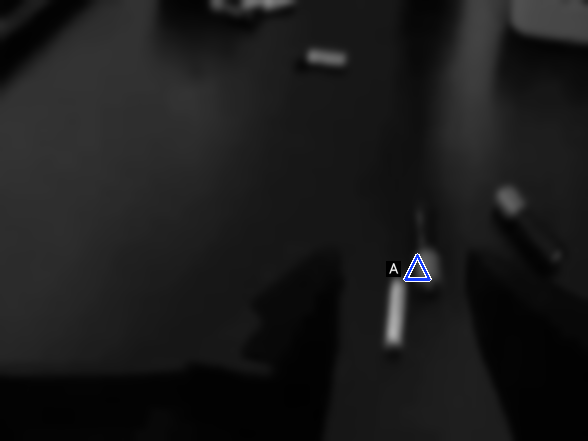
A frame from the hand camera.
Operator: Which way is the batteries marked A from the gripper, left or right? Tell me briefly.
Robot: Right, no doubt.
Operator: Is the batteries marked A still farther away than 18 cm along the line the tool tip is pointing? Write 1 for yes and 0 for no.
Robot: 0
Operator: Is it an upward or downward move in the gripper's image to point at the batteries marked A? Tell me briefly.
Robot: Down in the wrist-cam view.
